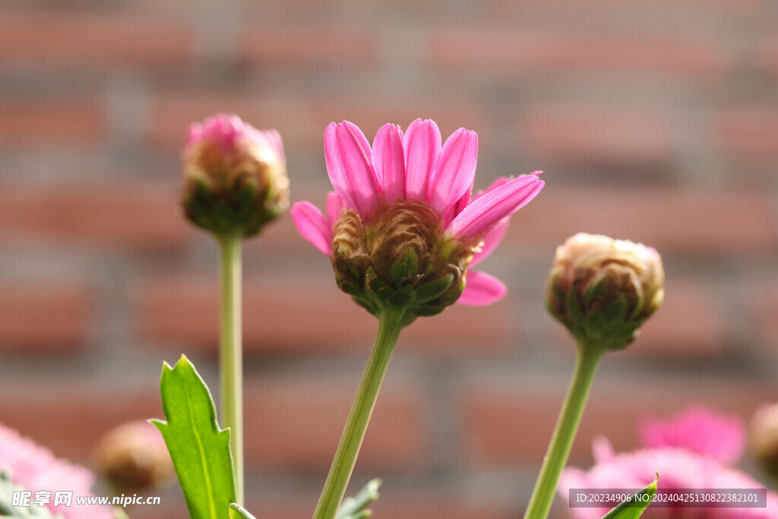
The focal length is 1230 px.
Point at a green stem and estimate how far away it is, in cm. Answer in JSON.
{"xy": [232, 352], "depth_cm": 14.0}
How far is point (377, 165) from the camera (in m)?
0.12
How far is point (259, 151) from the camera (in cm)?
14.7
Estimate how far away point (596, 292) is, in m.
0.13
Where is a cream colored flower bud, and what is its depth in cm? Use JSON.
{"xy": [232, 175], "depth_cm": 14.7}
